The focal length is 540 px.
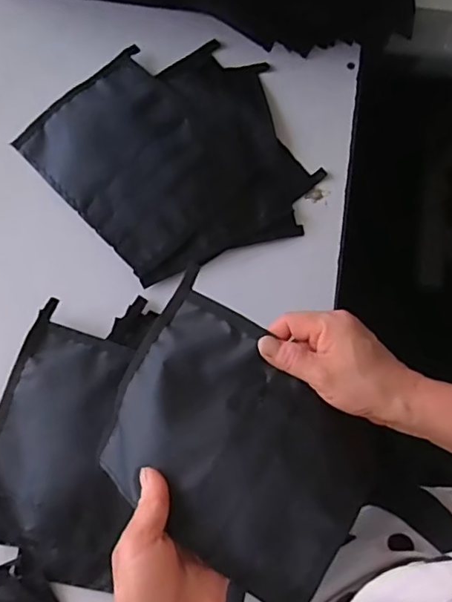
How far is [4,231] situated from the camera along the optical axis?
1.743 ft

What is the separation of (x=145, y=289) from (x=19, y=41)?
0.309m

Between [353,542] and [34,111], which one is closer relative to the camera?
[353,542]

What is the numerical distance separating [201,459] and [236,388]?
0.186 feet

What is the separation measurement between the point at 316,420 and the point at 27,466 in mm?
260

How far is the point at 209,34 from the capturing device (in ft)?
1.925

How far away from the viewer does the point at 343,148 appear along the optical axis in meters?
0.570

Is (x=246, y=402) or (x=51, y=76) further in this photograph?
(x=51, y=76)

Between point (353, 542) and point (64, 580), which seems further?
point (64, 580)

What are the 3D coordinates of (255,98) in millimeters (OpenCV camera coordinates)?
(31, -212, 567)

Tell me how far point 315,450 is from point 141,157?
1.088 feet

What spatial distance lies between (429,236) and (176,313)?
900 millimetres

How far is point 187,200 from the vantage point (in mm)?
535

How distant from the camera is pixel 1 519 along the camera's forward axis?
0.462 metres

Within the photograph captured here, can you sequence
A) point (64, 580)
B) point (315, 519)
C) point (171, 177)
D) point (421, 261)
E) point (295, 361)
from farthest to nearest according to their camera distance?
point (421, 261), point (171, 177), point (64, 580), point (295, 361), point (315, 519)

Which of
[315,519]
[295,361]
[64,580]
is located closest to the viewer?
[315,519]

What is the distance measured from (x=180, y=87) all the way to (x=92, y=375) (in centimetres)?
30.4

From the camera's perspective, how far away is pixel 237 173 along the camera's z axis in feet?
1.766

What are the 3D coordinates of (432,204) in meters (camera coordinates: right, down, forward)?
(0.433, -0.202, 1.143)

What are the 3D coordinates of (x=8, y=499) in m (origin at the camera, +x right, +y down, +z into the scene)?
(-0.190, 0.173, 0.465)

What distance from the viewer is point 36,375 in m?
0.487

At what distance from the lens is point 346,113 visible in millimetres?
582

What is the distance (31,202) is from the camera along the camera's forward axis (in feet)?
1.766
